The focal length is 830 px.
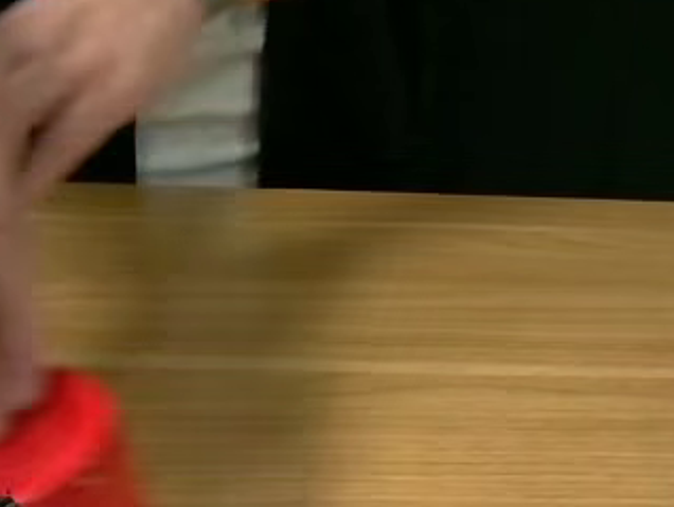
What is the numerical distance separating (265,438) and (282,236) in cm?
21.1

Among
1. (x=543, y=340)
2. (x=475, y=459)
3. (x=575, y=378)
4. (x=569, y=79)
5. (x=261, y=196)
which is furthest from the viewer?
(x=569, y=79)

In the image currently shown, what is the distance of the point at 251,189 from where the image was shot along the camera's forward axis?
651mm

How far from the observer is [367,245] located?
56.4cm

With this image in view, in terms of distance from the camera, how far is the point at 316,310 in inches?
19.24

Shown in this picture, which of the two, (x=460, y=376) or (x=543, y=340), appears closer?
(x=460, y=376)

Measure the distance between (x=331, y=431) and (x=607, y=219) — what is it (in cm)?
30.9

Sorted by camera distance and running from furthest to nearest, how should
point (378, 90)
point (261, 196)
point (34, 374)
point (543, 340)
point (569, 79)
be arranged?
1. point (569, 79)
2. point (378, 90)
3. point (261, 196)
4. point (543, 340)
5. point (34, 374)

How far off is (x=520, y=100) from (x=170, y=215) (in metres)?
0.380

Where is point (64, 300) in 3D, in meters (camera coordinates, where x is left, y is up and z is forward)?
(0.159, -0.027, 0.504)

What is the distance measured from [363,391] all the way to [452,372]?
49mm

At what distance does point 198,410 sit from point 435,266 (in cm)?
19.4

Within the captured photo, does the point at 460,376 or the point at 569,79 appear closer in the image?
the point at 460,376

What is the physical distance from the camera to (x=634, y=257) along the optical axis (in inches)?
21.34

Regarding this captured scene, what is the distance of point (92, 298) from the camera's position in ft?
1.660

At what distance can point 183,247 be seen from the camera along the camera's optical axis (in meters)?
0.563

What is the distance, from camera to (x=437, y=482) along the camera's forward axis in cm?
35.7

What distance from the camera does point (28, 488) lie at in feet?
0.675

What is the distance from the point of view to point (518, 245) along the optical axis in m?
0.561

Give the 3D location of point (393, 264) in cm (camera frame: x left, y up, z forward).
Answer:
(-3.8, -0.7, 53.7)

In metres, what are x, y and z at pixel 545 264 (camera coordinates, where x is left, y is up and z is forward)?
(-0.138, -0.007, 0.534)

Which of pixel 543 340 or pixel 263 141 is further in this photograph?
pixel 263 141

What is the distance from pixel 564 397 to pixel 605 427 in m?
0.028
